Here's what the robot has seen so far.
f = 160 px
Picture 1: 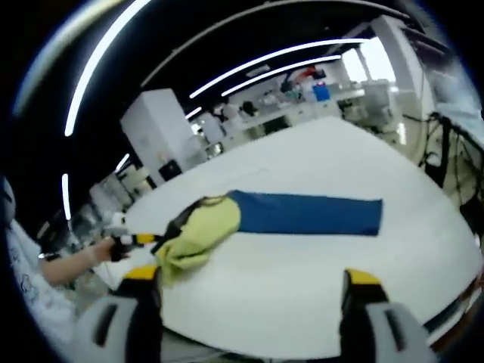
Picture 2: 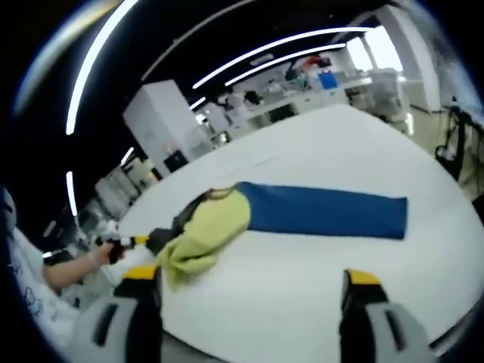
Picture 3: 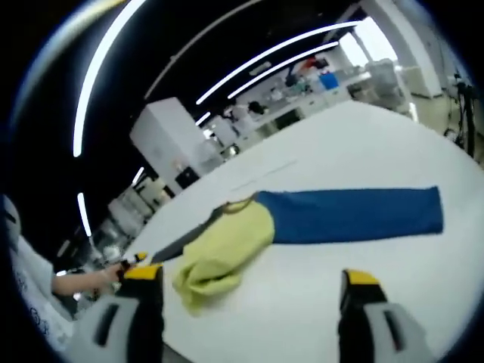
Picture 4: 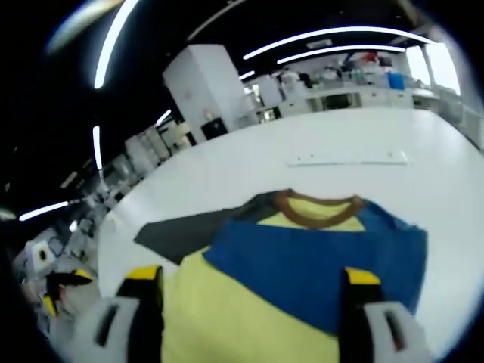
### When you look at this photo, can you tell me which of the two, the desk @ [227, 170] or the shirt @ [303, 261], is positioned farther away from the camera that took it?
the desk

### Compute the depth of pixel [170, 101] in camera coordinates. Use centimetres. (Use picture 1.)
285 centimeters

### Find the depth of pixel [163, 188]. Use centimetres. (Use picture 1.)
136 centimeters

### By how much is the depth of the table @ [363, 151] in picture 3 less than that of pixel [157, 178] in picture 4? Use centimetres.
71 centimeters

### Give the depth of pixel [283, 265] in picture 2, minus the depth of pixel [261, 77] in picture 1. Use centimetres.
-493 centimeters

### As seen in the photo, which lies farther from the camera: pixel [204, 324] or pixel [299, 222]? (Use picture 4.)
pixel [299, 222]

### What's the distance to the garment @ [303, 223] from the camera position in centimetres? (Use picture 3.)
28 centimeters

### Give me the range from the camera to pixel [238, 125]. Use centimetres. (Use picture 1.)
254 centimeters

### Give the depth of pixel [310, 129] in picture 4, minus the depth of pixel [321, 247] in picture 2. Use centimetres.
33 centimeters

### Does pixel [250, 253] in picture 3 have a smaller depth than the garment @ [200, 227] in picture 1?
yes

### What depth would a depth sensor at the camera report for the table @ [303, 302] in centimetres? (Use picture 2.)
17 centimeters

